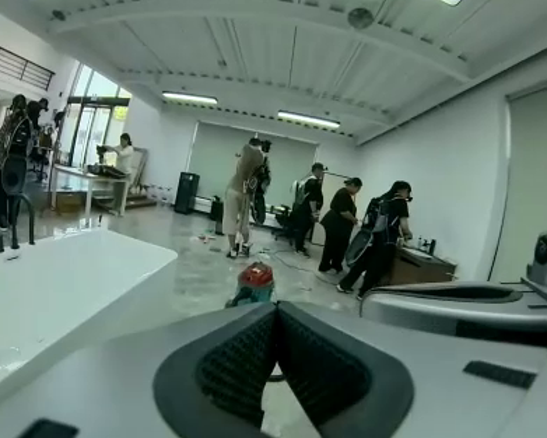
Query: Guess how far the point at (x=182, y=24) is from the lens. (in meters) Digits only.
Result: 2.02
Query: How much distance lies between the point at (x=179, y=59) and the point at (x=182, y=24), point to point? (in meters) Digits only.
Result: 1.09
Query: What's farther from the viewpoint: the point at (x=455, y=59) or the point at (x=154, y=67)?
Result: point at (x=154, y=67)
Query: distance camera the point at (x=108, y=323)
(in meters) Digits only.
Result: 0.72
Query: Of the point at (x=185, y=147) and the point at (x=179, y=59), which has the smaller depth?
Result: point at (x=179, y=59)
